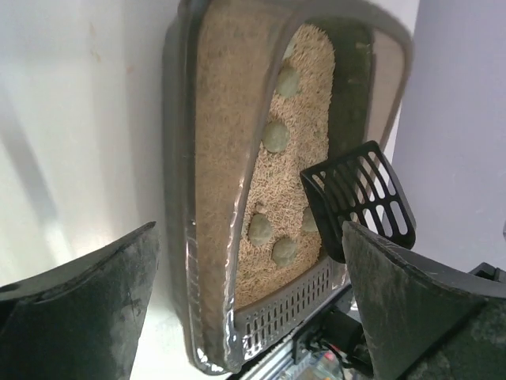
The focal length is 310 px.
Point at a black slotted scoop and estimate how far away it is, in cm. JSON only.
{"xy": [341, 189], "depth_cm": 32.6}
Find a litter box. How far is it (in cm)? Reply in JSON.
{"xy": [218, 39], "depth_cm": 18.0}
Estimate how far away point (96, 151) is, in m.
0.219
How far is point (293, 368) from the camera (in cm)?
55.9
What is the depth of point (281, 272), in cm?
38.7
